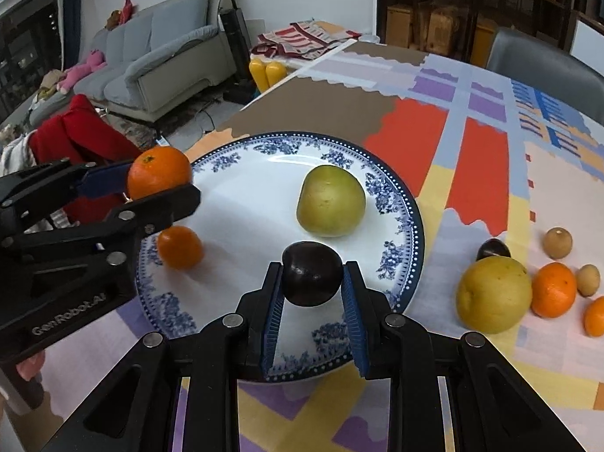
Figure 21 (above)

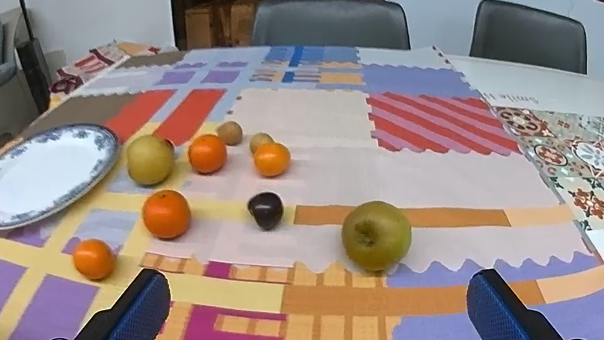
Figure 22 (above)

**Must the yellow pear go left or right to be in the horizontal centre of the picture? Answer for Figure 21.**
left

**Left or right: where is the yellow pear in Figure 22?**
left

